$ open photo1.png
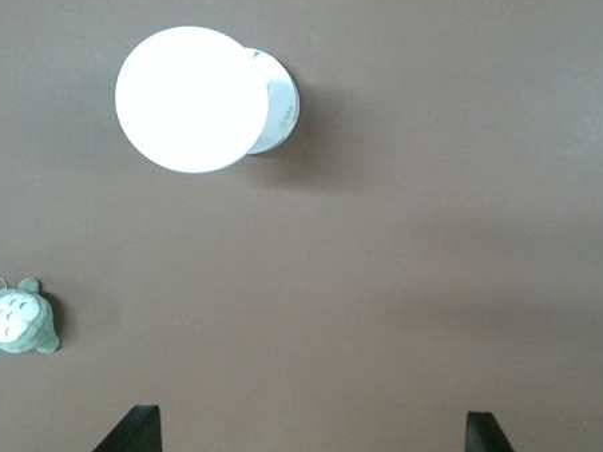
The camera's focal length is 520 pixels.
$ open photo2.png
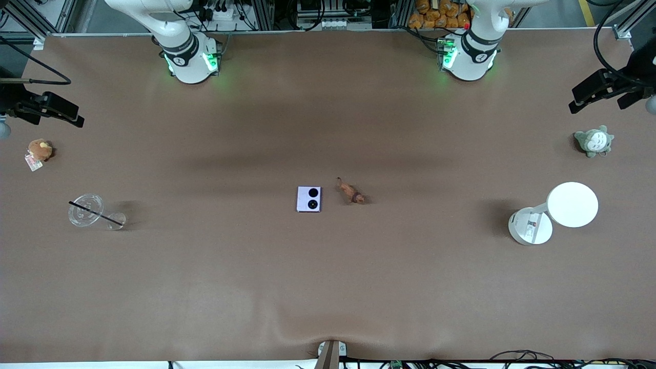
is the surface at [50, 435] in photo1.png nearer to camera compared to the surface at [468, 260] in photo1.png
No
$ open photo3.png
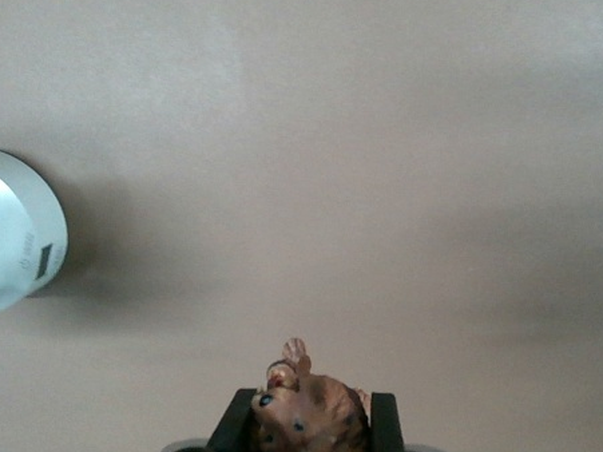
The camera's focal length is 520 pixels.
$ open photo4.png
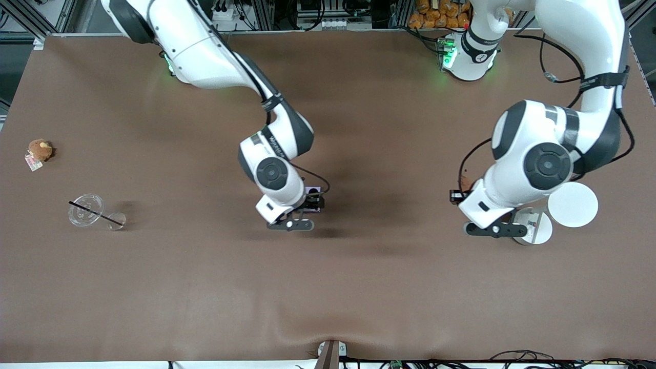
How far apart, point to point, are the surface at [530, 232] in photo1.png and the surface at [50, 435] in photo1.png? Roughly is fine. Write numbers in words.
Seventy centimetres
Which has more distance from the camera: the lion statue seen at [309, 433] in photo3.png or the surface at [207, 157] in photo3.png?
The surface at [207, 157] in photo3.png
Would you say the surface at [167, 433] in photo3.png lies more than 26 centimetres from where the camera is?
Yes
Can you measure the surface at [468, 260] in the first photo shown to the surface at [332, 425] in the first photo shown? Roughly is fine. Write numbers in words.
Twenty-nine centimetres
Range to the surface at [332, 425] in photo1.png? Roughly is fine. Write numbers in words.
Sixty-eight centimetres
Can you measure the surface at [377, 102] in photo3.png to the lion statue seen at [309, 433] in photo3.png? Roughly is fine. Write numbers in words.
Twenty-six centimetres
